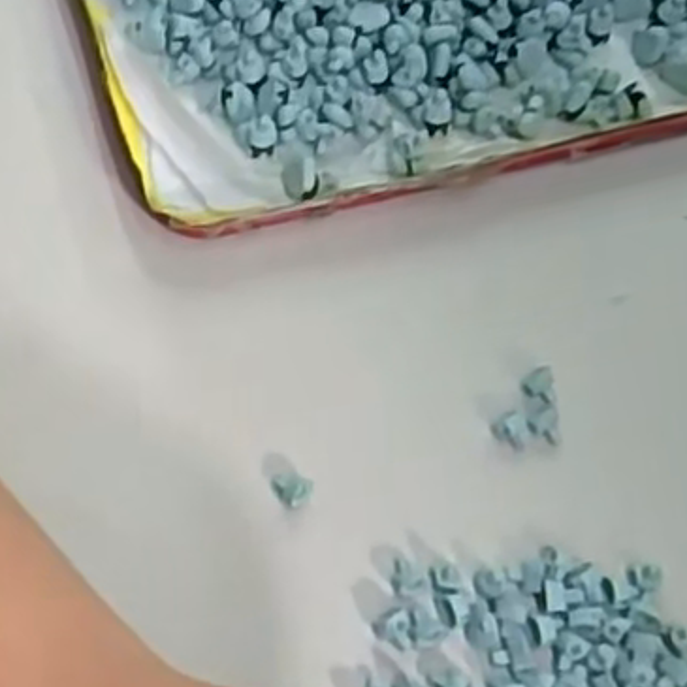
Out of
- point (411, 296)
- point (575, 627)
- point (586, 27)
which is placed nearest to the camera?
point (575, 627)

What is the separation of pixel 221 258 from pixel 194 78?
2.38 inches

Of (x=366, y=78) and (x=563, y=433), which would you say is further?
(x=366, y=78)

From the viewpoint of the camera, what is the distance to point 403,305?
34.0 centimetres

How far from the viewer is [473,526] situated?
316mm

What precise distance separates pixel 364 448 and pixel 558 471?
0.05 metres

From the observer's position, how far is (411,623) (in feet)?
0.99

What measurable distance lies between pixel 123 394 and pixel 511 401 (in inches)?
4.05

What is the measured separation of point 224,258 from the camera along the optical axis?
1.112 ft

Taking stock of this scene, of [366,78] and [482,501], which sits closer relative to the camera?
[482,501]

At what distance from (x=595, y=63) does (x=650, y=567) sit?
0.509ft

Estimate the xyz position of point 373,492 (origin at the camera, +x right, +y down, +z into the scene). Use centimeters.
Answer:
(0.7, 3.8, 31.7)

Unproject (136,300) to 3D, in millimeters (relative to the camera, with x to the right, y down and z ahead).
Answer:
(-56, -12, 329)

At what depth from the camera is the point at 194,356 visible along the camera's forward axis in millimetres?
325

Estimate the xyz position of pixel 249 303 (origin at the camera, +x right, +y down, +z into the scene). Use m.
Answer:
(-0.026, -0.011, 0.335)

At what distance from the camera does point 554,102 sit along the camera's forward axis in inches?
14.46

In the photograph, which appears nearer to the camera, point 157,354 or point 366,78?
point 157,354

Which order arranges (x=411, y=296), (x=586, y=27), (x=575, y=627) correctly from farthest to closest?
(x=586, y=27) → (x=411, y=296) → (x=575, y=627)

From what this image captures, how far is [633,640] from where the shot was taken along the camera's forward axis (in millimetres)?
304

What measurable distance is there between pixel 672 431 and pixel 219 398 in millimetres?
120

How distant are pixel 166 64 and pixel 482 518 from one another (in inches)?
6.32

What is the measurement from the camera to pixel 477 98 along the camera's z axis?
363 millimetres

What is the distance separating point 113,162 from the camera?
0.34m
